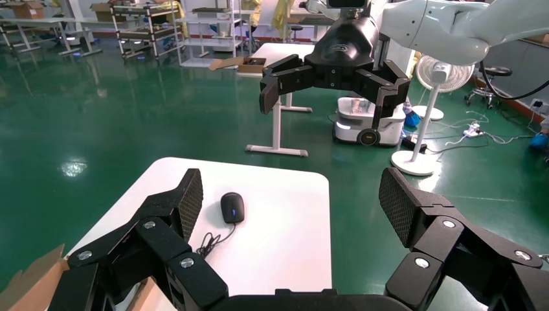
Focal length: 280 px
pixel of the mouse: column 232, row 208
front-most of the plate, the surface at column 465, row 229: not found
